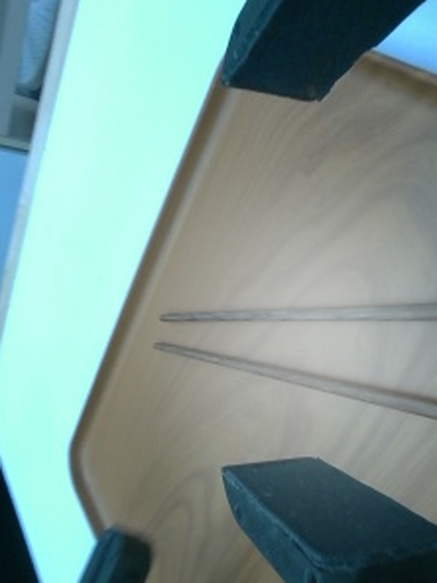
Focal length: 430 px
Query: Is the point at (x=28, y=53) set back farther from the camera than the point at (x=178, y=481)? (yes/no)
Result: Yes.
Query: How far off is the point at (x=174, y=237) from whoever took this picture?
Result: Maybe 277 mm.
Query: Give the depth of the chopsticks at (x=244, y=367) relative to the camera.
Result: Around 230 mm.
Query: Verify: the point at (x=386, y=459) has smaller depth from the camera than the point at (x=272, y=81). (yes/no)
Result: No.
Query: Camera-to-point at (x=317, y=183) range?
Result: The camera is 199 mm from the point at (x=317, y=183).
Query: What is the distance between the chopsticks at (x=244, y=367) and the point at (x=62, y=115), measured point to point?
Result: My estimate is 313 mm.
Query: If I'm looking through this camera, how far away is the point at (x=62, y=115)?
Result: Estimated at 405 mm.
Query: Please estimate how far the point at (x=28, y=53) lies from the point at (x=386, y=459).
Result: ~1973 mm
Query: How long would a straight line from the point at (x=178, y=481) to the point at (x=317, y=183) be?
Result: approx 204 mm
